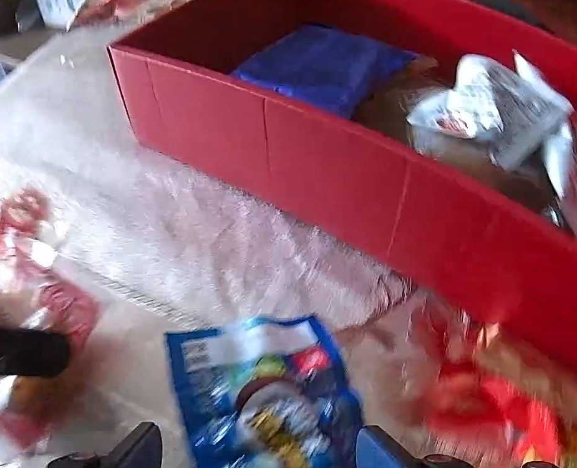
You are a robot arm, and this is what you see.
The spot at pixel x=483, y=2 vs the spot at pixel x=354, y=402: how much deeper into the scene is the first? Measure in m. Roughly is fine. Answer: roughly 0.26 m
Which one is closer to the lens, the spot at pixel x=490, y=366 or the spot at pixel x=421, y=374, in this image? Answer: the spot at pixel x=490, y=366
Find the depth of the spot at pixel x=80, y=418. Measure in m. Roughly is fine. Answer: roughly 0.17 m
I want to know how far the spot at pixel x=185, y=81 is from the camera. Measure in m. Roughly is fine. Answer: roughly 0.20 m
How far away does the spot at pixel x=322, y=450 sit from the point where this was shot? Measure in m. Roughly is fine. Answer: roughly 0.14 m
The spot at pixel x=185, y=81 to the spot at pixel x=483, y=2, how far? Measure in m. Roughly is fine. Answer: roughly 0.38 m
